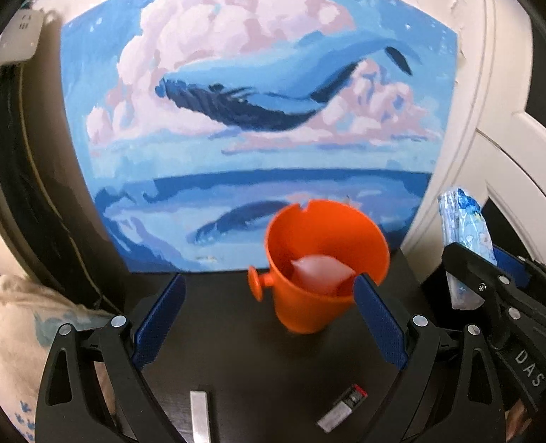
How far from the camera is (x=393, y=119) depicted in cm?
20.6

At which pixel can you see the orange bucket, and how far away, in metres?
(324, 261), 0.251 metres

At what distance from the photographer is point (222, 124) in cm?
19.4

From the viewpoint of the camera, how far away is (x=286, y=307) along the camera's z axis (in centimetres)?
21.4

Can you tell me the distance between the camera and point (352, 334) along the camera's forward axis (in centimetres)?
26.1

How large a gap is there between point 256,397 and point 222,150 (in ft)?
0.950

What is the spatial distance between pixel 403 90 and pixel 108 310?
0.564m

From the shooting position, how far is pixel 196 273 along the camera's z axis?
325mm

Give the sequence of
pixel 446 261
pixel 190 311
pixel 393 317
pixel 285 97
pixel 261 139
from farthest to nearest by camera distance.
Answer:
pixel 190 311, pixel 261 139, pixel 285 97, pixel 446 261, pixel 393 317

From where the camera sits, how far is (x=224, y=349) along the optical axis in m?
0.244

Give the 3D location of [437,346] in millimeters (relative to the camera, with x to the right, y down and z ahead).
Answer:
(57, 44, 50)

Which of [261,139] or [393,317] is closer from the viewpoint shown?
[393,317]

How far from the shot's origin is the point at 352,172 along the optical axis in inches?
9.73

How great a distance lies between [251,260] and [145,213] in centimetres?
16.6

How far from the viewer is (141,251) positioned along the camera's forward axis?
283mm

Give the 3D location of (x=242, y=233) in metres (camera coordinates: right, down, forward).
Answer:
(-0.040, 0.015, 0.285)

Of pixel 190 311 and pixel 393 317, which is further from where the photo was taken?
pixel 190 311

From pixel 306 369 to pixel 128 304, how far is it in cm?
27.9
